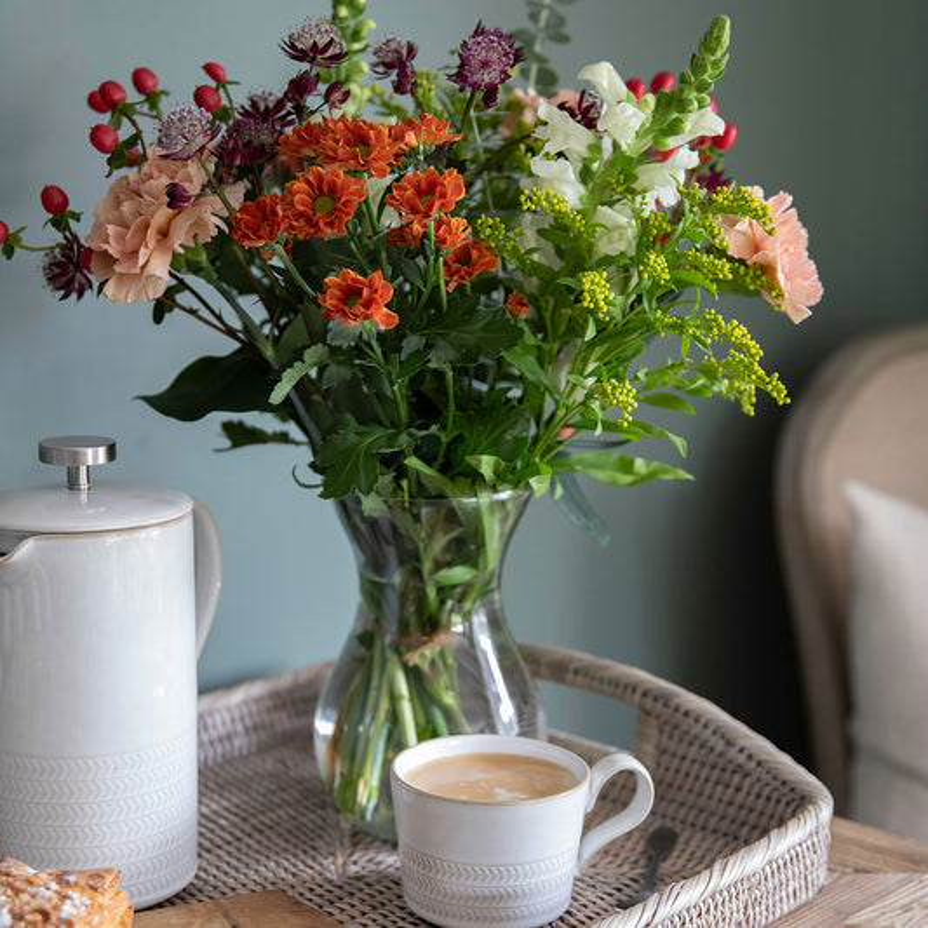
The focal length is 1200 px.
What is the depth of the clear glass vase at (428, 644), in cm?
81.6
